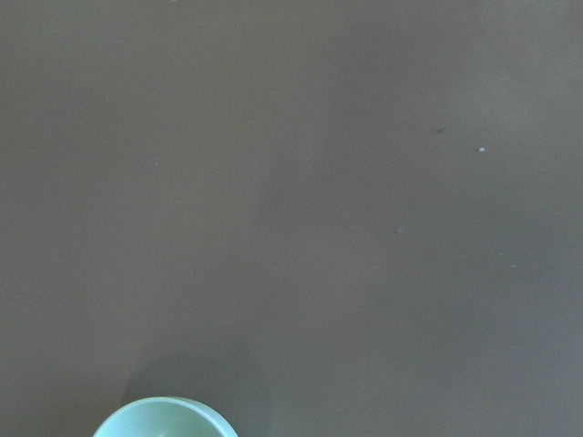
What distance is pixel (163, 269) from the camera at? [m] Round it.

0.40 m.

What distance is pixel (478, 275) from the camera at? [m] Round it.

0.34 m.

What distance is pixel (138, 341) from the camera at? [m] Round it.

0.39 m.

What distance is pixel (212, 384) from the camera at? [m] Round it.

0.37 m.

